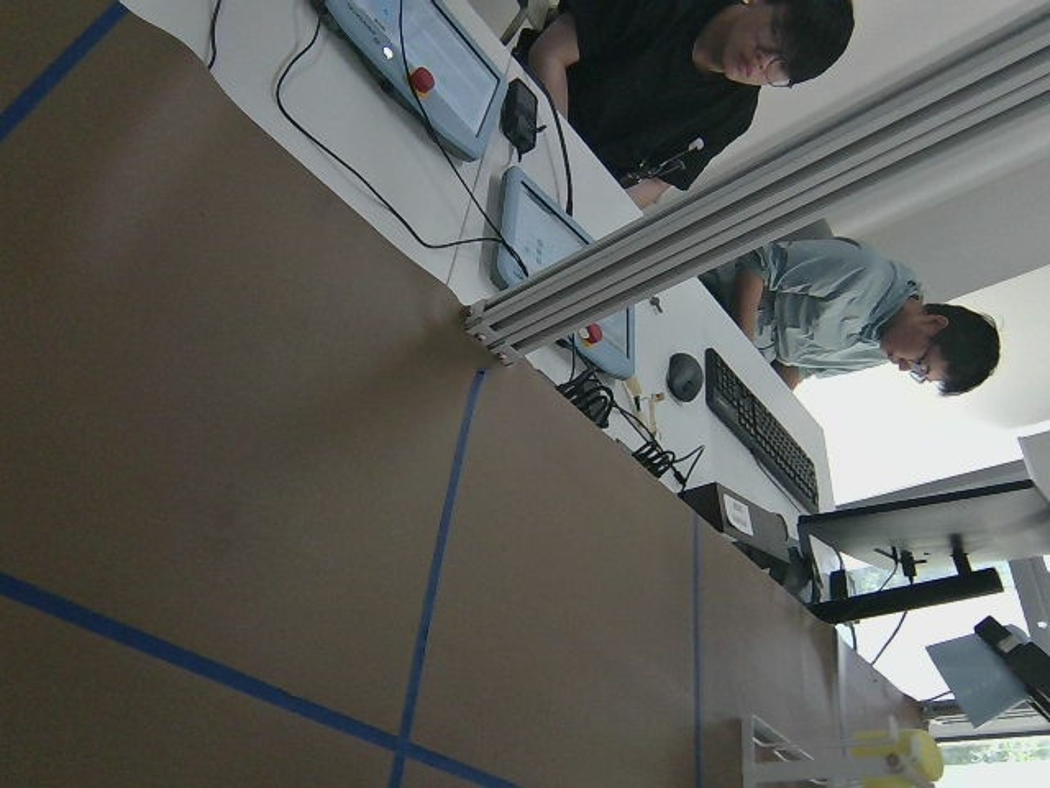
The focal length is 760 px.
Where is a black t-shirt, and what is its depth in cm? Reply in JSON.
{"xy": [643, 105], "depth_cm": 171.0}
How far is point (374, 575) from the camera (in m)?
0.560
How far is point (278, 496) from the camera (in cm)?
51.9
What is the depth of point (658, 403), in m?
1.245
